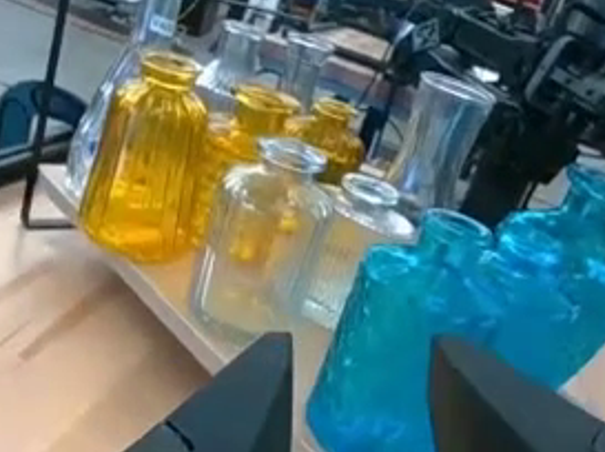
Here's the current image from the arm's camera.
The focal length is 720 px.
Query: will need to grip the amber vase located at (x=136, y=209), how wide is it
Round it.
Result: About 5 cm, judging by the image.
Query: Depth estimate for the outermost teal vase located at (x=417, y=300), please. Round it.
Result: 29 cm or so.
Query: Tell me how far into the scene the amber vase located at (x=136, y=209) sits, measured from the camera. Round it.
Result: I'd estimate 40 cm.
